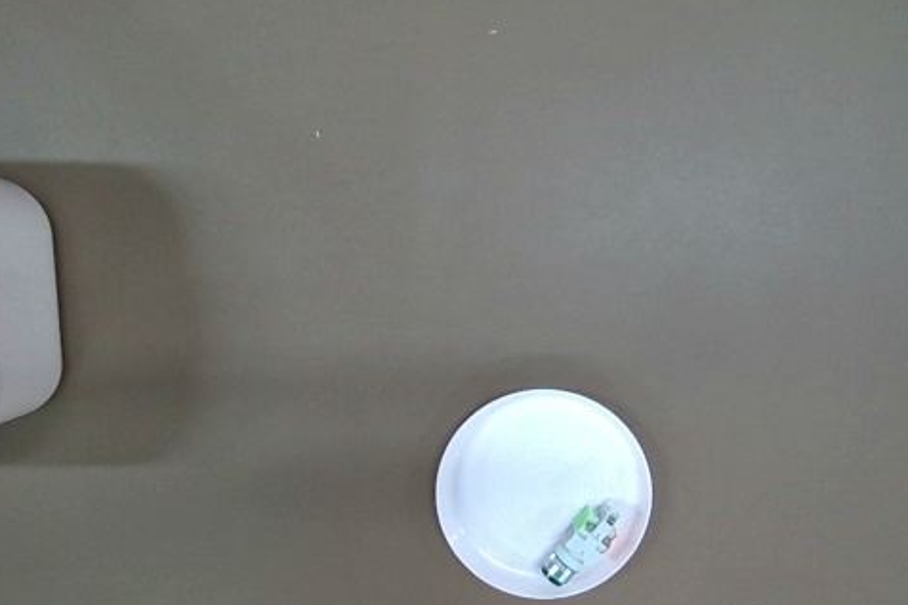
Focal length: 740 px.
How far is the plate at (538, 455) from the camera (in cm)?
63.0
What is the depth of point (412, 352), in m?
0.632
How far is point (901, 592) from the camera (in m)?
0.658
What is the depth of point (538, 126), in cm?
61.0
